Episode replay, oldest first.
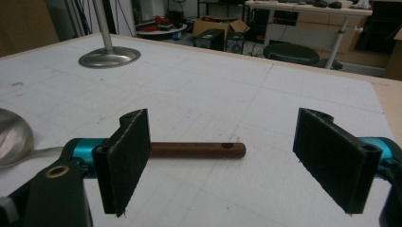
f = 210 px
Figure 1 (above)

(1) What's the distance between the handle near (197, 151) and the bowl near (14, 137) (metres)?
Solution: 0.218
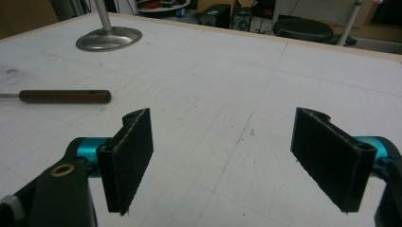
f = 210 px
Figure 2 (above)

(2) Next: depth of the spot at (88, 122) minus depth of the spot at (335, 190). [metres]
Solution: 0.185
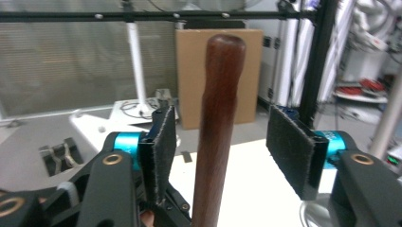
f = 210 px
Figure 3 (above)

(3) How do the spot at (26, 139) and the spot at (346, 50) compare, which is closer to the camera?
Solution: spot at (26, 139)
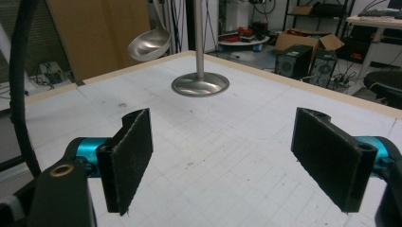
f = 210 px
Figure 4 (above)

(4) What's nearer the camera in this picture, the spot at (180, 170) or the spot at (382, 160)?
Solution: spot at (382, 160)
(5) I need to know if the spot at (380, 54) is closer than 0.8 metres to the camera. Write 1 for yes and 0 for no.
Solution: 0
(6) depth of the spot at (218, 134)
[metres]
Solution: 0.354
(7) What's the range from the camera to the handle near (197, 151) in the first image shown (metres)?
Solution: 0.232
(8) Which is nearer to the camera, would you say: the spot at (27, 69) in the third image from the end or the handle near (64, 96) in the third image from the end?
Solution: handle near (64, 96) in the third image from the end
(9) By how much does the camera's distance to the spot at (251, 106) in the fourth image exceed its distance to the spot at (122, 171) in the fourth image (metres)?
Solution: 0.358
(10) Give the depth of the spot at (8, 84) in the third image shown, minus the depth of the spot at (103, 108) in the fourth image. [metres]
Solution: 1.638
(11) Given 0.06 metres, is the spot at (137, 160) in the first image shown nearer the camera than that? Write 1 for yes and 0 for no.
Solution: 0
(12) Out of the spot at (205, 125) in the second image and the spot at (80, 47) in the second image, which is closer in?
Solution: spot at (205, 125) in the second image
